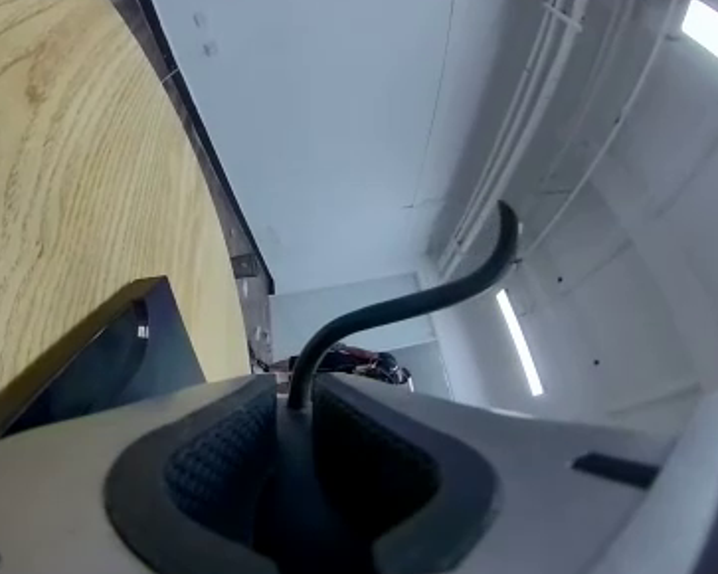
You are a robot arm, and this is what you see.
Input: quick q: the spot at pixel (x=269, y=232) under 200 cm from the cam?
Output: no
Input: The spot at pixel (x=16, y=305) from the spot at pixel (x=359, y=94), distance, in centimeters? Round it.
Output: about 281 cm
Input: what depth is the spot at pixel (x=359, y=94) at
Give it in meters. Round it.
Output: about 2.30 m
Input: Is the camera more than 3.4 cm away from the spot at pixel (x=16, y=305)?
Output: yes
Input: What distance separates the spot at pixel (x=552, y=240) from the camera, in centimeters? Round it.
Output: about 382 cm
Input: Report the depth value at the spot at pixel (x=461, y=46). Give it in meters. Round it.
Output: about 2.09 m
